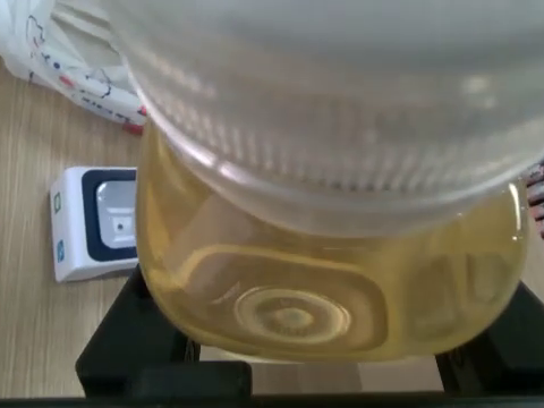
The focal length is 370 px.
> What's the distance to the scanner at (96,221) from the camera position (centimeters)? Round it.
32 cm
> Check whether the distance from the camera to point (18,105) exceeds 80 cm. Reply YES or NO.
NO
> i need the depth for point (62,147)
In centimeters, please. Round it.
38 cm
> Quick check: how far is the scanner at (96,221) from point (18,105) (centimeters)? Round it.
16 cm
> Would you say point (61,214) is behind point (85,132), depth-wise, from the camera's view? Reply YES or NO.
NO
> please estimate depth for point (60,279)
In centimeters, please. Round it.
32 cm
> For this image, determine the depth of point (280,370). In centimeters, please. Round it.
43 cm
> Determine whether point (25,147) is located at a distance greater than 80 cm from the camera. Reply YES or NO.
NO
